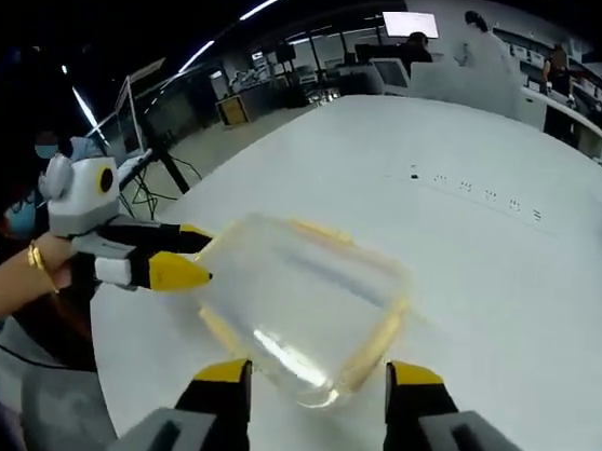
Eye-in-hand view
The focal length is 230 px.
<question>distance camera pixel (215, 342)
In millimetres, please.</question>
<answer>211 mm</answer>
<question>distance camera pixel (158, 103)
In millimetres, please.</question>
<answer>4074 mm</answer>
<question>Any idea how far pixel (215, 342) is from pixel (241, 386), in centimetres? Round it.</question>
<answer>17 cm</answer>
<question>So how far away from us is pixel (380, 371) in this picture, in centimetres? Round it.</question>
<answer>15 cm</answer>
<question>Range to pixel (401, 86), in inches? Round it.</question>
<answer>61 in</answer>
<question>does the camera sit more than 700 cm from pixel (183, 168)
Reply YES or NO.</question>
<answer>NO</answer>
